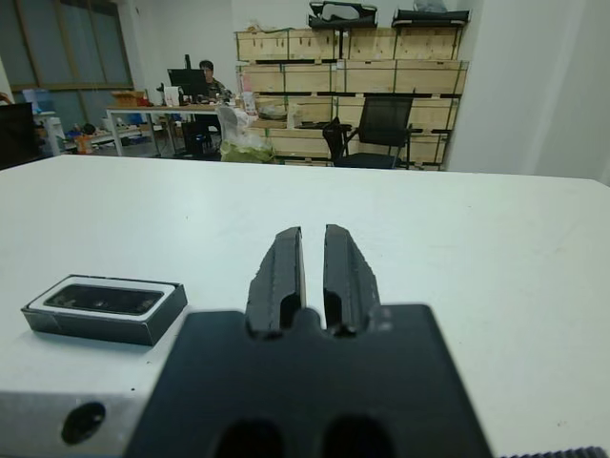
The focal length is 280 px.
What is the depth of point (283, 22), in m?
2.749
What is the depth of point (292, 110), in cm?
274.5
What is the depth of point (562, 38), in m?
1.728
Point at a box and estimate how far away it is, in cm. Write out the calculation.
Position in the image: (112, 326)
Endpoints: (30, 302), (176, 315)
Apparent size = sqrt((176 - 30)^2 + (315 - 302)^2) = 147 px
Actual size: about 11.1 cm
Depth = focal length * actual size / apparent size = 280 * 11.1 / 147 = 21.1 cm
